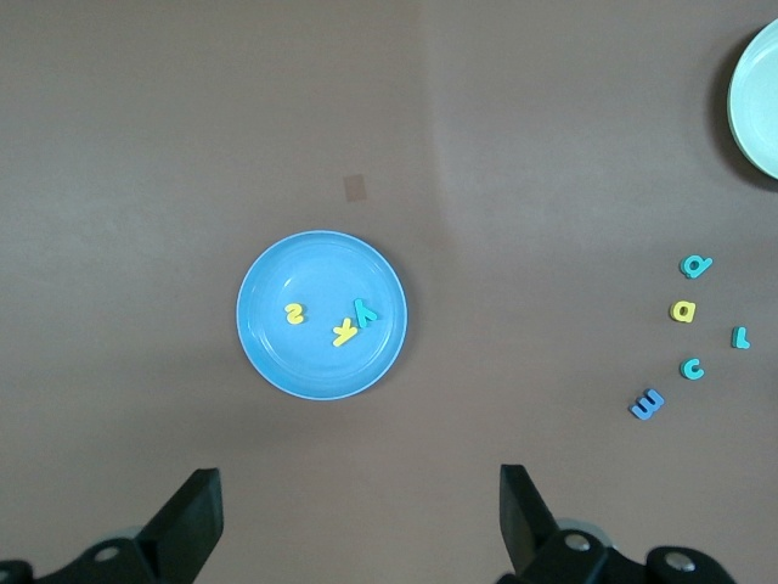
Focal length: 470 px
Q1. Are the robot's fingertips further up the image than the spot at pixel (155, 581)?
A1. Yes.

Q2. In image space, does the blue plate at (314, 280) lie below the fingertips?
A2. No.

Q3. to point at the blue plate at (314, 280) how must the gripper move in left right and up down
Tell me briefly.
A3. Go 3.3 inches to the left and 1.9 inches up.

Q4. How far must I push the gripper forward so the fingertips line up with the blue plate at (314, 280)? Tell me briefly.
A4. The blue plate at (314, 280): 15.8 inches.

